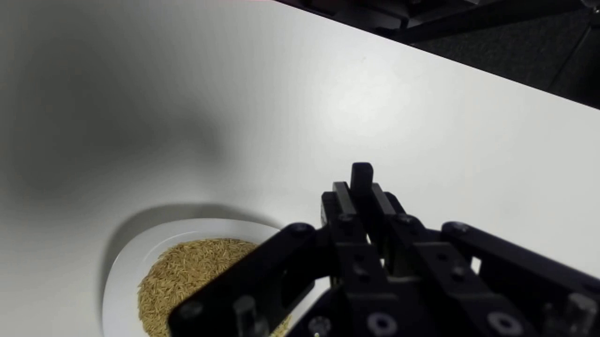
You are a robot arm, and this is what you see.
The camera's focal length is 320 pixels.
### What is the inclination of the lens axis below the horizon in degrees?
about 72 degrees

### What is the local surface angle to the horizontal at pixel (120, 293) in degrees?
about 26 degrees

